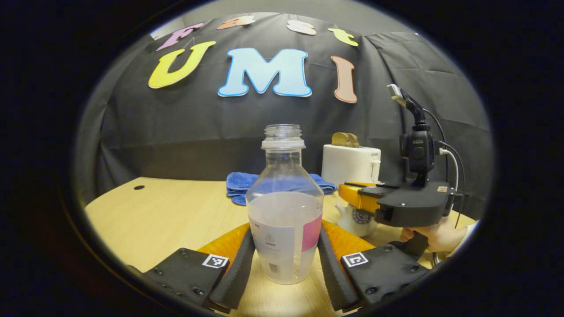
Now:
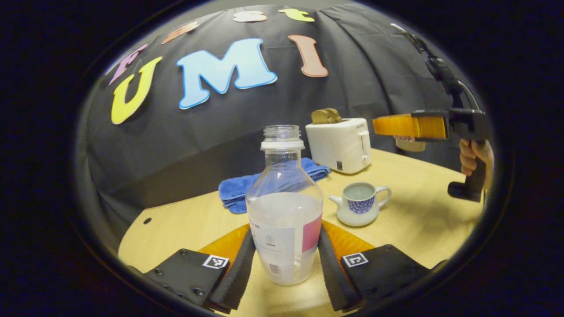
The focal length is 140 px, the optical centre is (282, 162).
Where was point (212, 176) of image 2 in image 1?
[225, 165]
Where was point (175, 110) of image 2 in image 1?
[212, 94]
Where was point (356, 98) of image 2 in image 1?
[376, 131]
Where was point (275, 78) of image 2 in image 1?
[309, 93]
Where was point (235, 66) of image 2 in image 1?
[278, 72]
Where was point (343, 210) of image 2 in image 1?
[344, 218]
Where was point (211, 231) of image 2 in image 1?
[206, 214]
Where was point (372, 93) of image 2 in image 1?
[391, 130]
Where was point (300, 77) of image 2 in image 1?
[331, 98]
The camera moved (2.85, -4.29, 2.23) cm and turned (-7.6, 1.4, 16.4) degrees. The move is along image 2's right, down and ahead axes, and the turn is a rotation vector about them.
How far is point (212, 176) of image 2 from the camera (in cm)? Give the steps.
In image 1: (225, 165)
Lens distortion: too large to triangulate
Estimated depth ≈ 47.1 cm
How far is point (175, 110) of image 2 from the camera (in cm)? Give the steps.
In image 1: (212, 94)
Lens distortion: too large to triangulate
Estimated depth ≈ 36.7 cm
